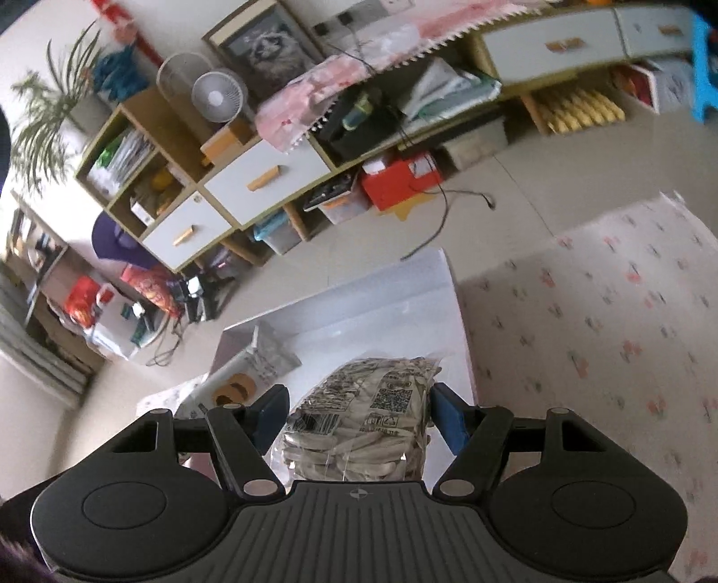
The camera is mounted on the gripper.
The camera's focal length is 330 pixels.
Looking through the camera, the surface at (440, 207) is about 88.4cm away.
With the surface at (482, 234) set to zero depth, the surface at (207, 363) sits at 31.5cm.
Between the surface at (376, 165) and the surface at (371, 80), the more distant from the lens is the surface at (376, 165).
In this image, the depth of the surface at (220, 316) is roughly 119.7cm.
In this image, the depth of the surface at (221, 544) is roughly 4.0cm.
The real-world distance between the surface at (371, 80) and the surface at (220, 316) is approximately 96.5cm.
